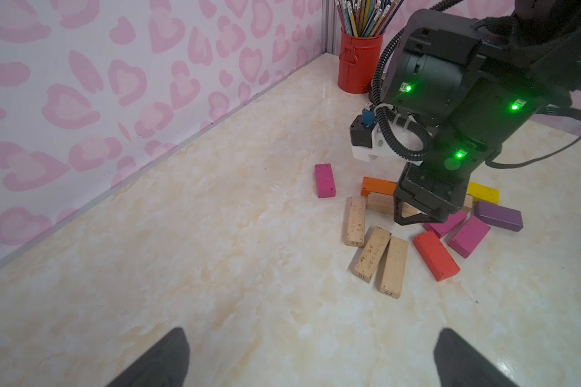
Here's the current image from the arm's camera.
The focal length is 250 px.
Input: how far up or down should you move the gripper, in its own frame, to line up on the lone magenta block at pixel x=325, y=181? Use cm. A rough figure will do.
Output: down: 8 centimetres
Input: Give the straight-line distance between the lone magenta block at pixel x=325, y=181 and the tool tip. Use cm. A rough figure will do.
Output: 33 centimetres
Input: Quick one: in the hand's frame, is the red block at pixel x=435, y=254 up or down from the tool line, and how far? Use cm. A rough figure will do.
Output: down: 13 centimetres
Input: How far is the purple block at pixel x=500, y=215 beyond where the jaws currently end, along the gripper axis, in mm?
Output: 259 millimetres
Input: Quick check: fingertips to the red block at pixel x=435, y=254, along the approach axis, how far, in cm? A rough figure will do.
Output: 21 centimetres
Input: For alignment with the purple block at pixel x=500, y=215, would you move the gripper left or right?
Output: right
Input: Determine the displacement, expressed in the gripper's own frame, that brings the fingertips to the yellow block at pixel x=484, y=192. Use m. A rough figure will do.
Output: right: 0.28 metres, down: 0.09 metres, forward: 0.30 metres
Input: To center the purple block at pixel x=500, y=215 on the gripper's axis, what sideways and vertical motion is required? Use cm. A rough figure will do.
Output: right: 28 centimetres, down: 10 centimetres
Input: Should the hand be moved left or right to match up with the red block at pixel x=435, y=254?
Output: right
